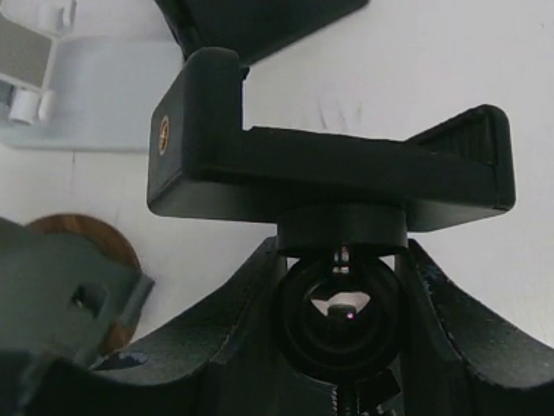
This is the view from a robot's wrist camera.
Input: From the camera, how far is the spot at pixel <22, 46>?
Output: Maybe 30.5 centimetres.
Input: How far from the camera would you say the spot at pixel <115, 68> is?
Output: Its depth is about 34.7 centimetres.
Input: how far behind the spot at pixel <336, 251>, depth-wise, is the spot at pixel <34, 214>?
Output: About 23.1 centimetres.
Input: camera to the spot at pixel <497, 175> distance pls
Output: Its depth is about 11.6 centimetres.
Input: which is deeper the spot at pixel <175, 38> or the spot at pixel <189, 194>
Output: The spot at pixel <175, 38> is the farther one.
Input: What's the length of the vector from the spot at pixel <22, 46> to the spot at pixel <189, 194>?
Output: The distance is about 24.4 centimetres.
